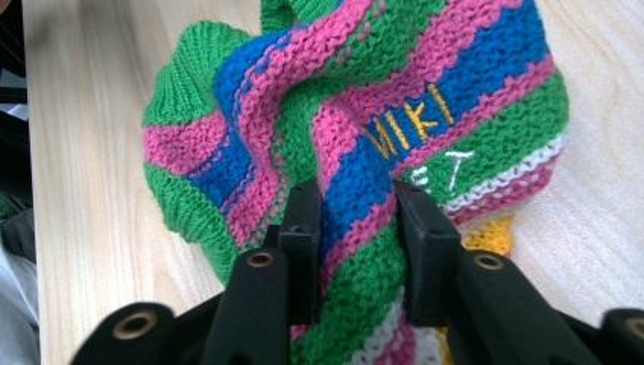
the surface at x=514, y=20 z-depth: 76 mm
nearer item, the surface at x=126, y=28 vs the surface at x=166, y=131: the surface at x=166, y=131
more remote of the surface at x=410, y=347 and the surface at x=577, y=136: the surface at x=577, y=136
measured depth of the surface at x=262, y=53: 79 mm
